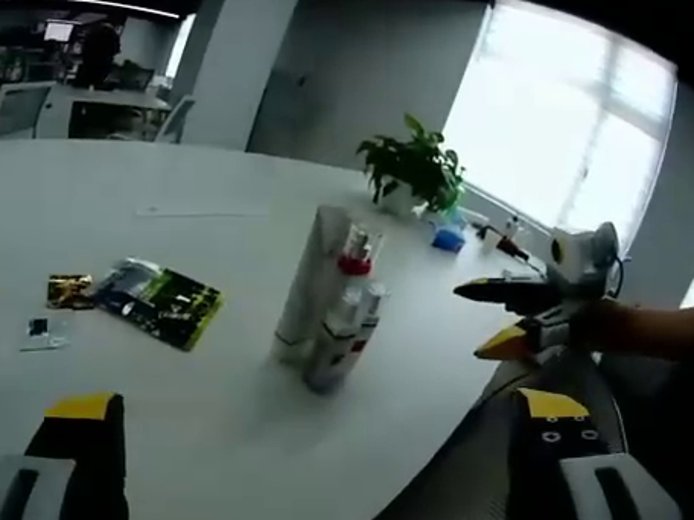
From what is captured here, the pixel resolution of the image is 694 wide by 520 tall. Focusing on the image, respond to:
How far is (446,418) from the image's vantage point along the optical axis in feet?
1.16

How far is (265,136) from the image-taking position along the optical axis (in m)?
3.63

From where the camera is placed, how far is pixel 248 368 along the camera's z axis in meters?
0.32

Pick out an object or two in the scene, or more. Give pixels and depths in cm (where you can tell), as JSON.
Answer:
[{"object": "small card", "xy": [38, 332]}, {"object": "white table", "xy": [54, 236], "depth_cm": 33.3}, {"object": "potted plant", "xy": [413, 172], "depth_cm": 105.6}]

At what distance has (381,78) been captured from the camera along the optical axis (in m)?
2.71

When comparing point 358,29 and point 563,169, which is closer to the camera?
point 563,169

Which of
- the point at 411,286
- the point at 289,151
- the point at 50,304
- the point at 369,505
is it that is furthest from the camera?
the point at 289,151

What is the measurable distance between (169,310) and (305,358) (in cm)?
16.9

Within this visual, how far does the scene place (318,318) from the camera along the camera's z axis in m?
0.33

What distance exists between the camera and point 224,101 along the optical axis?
8.631 ft

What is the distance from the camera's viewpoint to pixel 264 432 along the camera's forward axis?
0.26 metres

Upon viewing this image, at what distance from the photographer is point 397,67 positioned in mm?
2593

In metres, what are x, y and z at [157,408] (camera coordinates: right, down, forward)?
(-0.164, 0.134, 0.226)

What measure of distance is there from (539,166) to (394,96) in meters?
1.43

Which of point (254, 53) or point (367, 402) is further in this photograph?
point (254, 53)

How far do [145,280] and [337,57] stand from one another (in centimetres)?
339.5

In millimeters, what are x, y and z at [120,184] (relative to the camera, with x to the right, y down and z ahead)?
(-492, -164, 564)

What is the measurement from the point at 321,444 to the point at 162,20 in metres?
6.01
